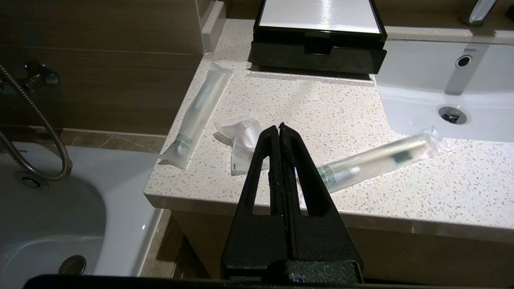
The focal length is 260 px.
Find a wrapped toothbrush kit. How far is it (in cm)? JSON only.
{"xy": [377, 160], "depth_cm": 32.6}
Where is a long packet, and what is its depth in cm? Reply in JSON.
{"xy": [196, 114], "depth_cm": 37.2}
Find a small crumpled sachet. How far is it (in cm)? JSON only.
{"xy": [241, 140], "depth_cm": 33.7}
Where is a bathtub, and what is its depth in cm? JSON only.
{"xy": [48, 224], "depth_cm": 81.6}
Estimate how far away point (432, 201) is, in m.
0.297
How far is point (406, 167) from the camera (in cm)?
32.7
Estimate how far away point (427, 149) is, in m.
0.341
